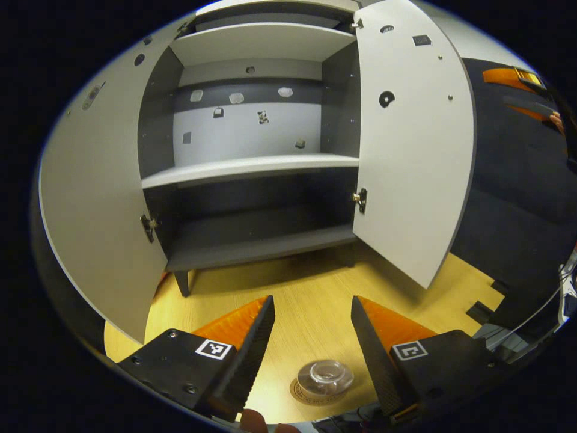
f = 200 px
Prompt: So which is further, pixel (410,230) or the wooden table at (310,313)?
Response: wooden table at (310,313)

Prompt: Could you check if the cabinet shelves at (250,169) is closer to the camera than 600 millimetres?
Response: yes

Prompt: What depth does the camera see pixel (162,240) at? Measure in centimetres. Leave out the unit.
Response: 33.6

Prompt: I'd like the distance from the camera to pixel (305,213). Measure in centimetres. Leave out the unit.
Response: 52.8

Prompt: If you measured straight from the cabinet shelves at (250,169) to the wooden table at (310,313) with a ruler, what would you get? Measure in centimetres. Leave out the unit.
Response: 32.3

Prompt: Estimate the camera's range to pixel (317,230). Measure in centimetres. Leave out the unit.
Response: 44.1

